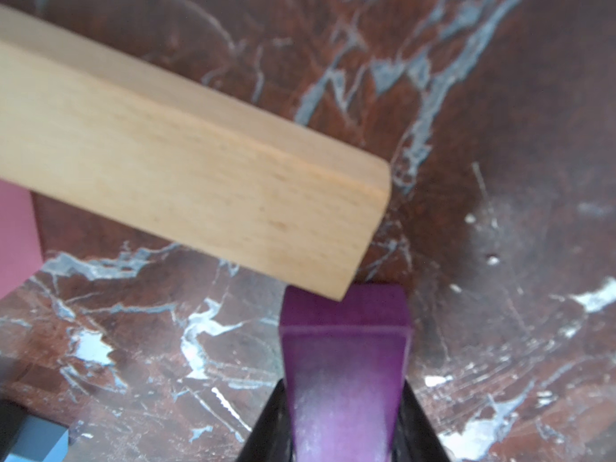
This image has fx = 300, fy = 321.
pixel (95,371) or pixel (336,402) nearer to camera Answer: pixel (336,402)
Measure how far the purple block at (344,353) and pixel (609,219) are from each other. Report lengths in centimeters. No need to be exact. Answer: roughly 6 cm
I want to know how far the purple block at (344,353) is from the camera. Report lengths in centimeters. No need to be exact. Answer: roughly 7 cm
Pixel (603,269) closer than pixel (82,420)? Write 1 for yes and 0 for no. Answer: 1
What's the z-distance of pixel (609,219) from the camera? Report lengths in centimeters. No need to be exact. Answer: roughly 5 cm
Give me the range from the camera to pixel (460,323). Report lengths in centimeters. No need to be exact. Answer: roughly 8 cm
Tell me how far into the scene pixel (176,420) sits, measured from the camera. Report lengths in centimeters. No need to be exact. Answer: roughly 14 cm
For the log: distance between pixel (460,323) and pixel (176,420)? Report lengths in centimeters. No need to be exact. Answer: roughly 13 cm
